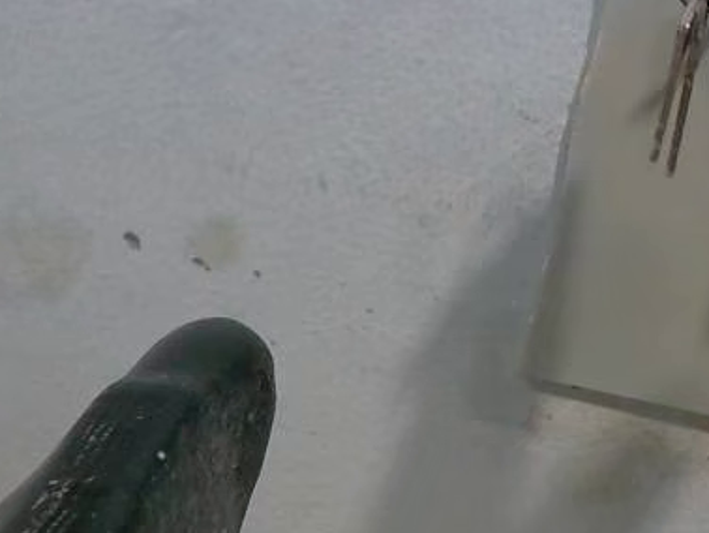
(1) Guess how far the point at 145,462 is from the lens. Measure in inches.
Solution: ~2.7 in
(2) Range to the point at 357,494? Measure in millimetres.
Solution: ~361 mm
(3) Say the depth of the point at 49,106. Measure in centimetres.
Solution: ~35.5 cm
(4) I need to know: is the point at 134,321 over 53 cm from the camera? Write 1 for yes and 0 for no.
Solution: 0
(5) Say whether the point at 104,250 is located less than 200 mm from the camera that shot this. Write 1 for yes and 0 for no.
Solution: 0
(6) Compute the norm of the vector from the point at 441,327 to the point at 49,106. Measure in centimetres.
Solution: ~19.6 cm
